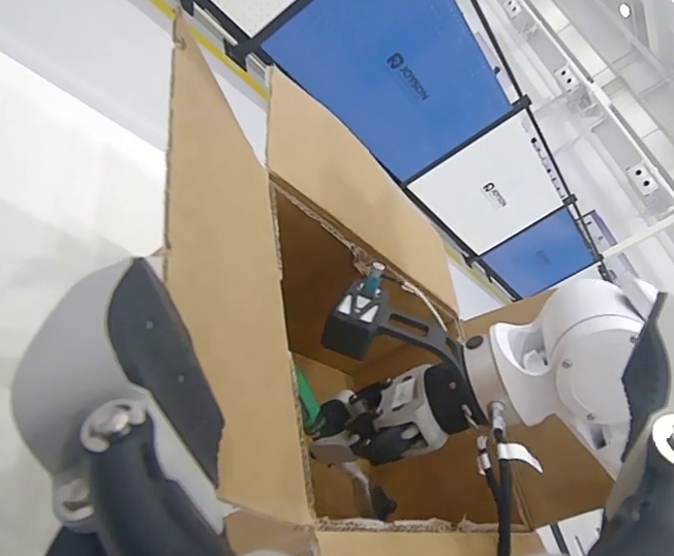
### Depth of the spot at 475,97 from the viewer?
2.99 m

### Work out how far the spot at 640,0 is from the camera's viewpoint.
6.01 m

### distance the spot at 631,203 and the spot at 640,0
2.78 m

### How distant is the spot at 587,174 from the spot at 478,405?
6.91 m

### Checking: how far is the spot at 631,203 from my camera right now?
6.00 m

